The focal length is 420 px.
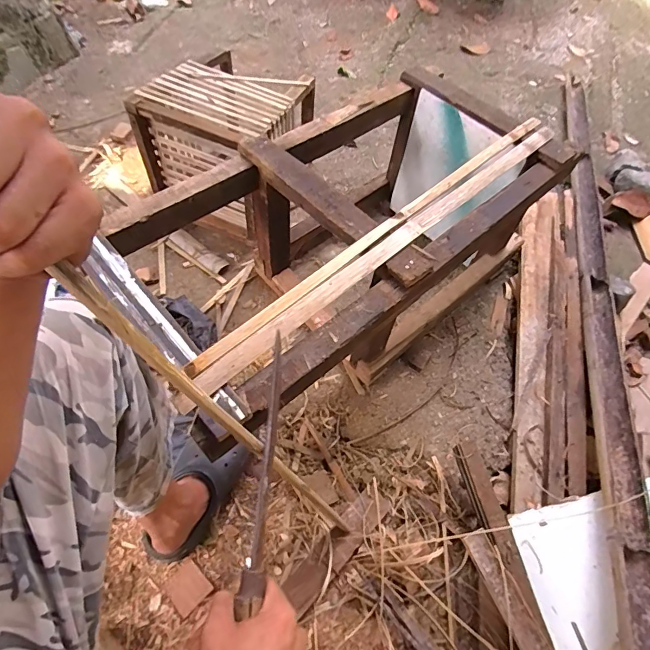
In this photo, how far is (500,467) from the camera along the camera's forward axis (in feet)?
2.77

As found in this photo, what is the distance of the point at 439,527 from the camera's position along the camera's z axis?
76.5cm

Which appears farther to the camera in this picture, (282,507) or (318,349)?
(282,507)

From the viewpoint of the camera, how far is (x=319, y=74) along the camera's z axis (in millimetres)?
1635

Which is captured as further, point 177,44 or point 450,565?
point 177,44

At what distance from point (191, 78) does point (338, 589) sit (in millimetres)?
1134

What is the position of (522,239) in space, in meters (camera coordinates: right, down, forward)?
(0.500, -0.217, 1.068)

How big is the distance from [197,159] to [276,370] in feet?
2.68

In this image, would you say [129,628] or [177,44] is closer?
[129,628]

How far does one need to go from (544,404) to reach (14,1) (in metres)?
1.98

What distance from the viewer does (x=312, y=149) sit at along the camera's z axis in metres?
0.84

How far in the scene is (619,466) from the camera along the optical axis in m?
0.75

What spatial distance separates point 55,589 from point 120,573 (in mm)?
448

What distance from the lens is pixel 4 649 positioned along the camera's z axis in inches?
13.42

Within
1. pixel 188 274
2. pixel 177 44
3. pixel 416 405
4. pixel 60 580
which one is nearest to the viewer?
pixel 60 580

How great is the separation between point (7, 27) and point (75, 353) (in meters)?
1.66

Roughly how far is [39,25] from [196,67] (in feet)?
2.88

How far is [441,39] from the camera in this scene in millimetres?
1788

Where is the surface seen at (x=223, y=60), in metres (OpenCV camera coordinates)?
(-0.270, -0.705, 1.122)

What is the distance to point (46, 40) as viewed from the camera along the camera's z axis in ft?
4.85

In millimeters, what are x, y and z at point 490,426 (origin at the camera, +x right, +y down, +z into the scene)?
(350, 215, 889)

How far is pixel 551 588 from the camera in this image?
0.68 meters

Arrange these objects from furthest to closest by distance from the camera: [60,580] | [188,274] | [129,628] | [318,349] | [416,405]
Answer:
1. [188,274]
2. [416,405]
3. [129,628]
4. [318,349]
5. [60,580]
